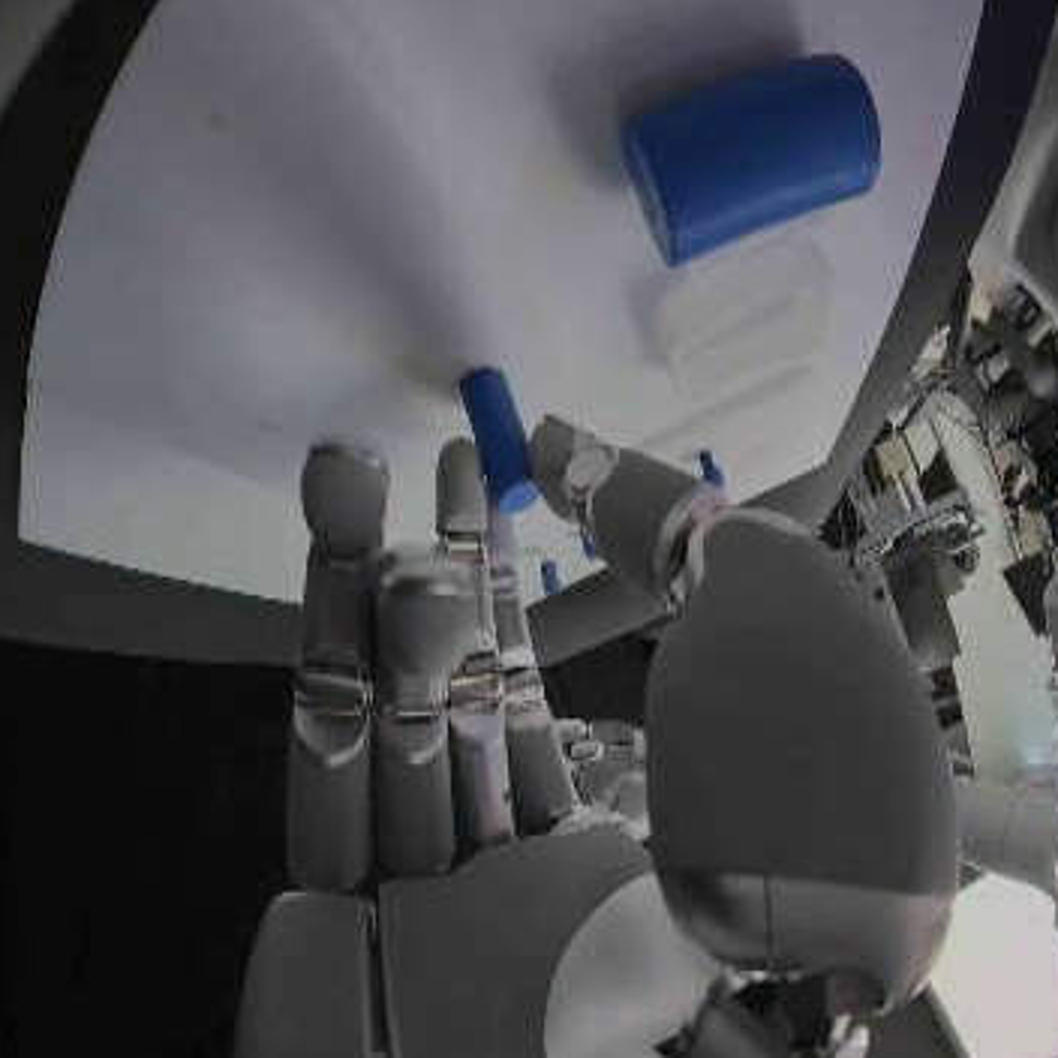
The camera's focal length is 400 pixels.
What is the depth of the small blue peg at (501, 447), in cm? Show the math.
Physical span ≈ 4.6 cm
Edge pixels: (480, 367), (519, 512)
Apparent span = √((519 - 480)² + (512 - 367)²) = 150 px
Distance from the camera = focal length · physical span / apparent span = 400 · 4.6 / 150 = 12.3 cm
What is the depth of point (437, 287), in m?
0.10
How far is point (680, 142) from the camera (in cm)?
6.9
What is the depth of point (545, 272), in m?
0.11
